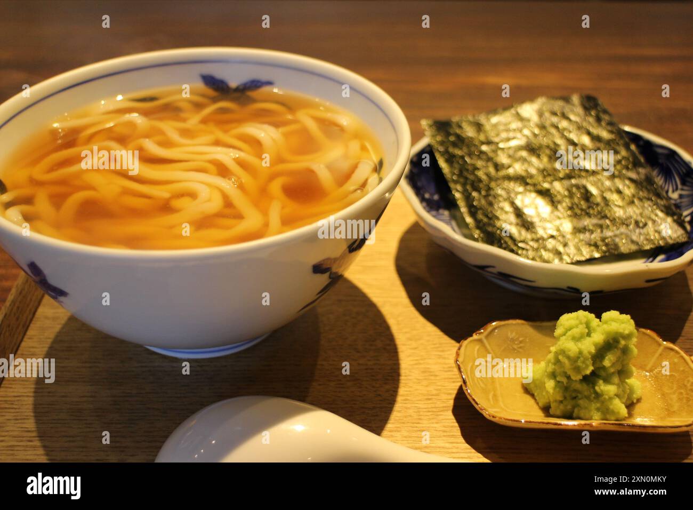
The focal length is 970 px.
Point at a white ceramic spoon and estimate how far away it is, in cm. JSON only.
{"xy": [279, 436], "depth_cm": 31.3}
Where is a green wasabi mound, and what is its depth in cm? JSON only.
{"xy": [589, 368], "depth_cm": 32.6}
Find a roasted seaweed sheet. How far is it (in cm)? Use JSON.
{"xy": [554, 182], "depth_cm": 44.6}
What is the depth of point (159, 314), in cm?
30.3
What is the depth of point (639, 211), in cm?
42.4
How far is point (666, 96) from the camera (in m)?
0.59
